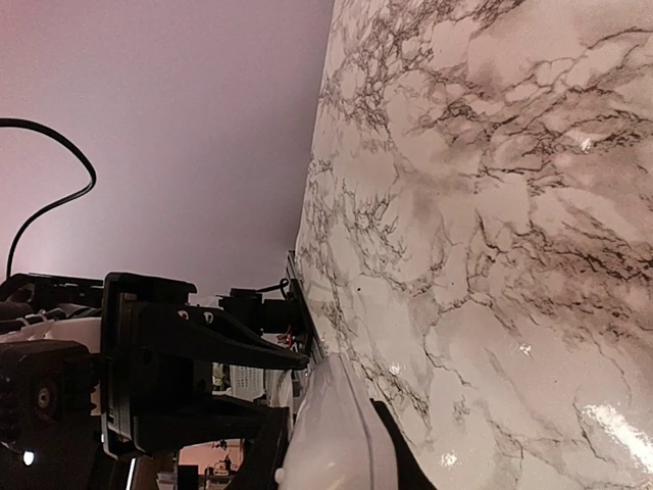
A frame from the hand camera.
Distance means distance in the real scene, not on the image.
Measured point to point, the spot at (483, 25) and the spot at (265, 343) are twenty-two centimetres apart.
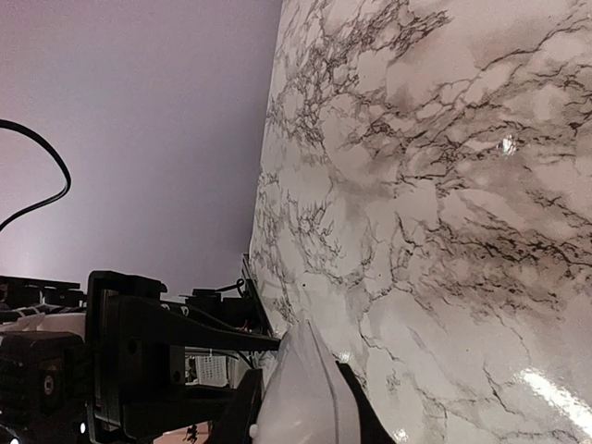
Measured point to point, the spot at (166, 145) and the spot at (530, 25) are seventy-three centimetres apart.
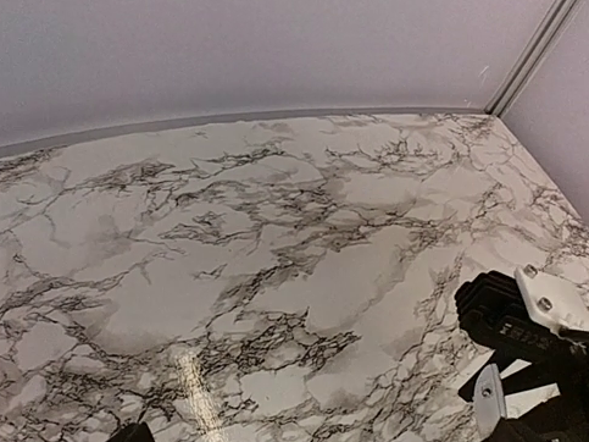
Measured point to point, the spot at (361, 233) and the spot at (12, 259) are thirty-eight centimetres apart.
